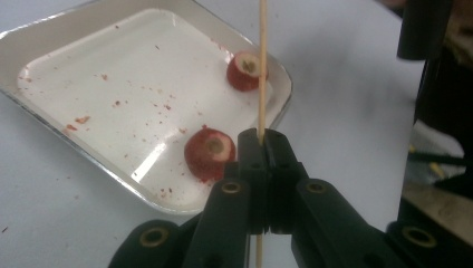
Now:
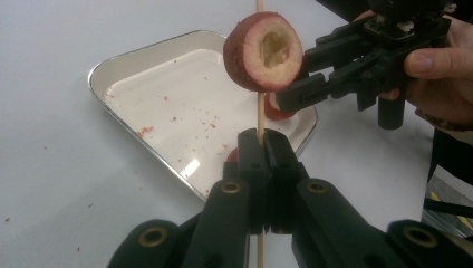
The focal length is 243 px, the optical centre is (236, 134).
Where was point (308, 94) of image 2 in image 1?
moved
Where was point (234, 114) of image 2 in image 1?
[194, 90]
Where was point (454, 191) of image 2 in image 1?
[428, 140]
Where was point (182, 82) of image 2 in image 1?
[126, 53]
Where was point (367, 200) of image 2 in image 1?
[348, 175]
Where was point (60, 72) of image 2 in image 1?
out of view
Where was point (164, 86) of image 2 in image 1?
[102, 61]
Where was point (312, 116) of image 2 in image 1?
[287, 85]
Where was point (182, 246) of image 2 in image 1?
on the gripper
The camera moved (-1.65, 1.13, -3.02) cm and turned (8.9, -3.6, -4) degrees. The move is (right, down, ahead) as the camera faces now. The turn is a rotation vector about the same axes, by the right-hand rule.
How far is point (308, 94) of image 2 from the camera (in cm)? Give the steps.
Same point in image 1: it moved, so can't triangulate
Depth ≈ 19.1 cm
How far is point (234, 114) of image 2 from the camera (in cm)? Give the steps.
Same point in image 1: (194, 90)
Lens distortion: small
Without the rotation = (194, 90) rotated by (-8.9, 3.6, 4) degrees = (212, 126)
Parallax in x = 212 - 234 = -22 px
Pixels from centre = 212 - 236 = -24 px
Depth = (focal length × move right - pixels from centre × move ahead) / parallax = (243 × (-1.65) - (-24) × (-3.02)) / (-22) = (-400.95 - 72.48) / (-22) = -473.43 / (-22) = 21.5 cm
